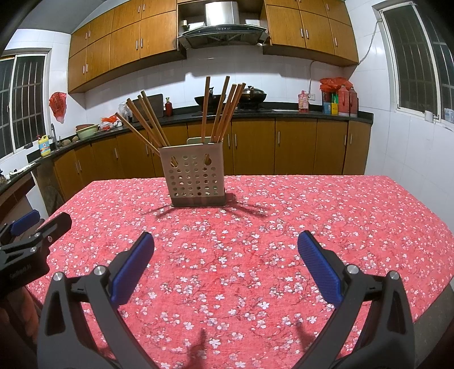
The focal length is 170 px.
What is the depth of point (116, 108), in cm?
178.7
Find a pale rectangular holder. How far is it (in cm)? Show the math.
Location: (194, 183)
Edges: (190, 138), (194, 206)
Span in pixels = sqrt((194 - 190)^2 + (206 - 138)^2) = 68 px
Physical span ≈ 15.5 cm
Depth = focal length * physical span / span in pixels = 170 * 15.5 / 68 = 38.8 cm
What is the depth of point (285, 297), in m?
0.179
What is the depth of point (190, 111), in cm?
184.5
